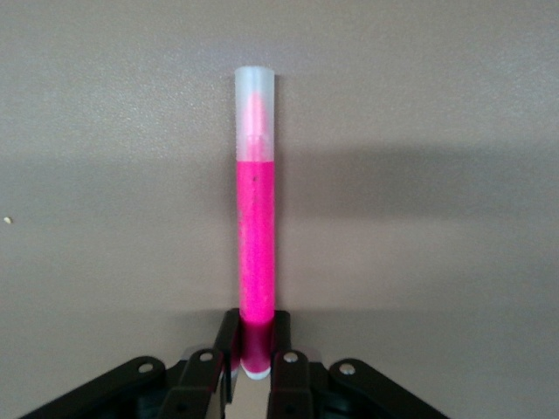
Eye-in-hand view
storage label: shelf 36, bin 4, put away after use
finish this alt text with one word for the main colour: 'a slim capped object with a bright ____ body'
pink
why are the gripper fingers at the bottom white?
they're not white, the gripper fingers are black.
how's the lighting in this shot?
it's a bit dim and uneven, with soft shadow bands across the background.
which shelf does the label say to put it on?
the label says shelf 36.
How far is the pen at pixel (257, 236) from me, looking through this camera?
around 136 mm
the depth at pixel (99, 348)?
around 168 mm
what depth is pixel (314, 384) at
around 110 mm
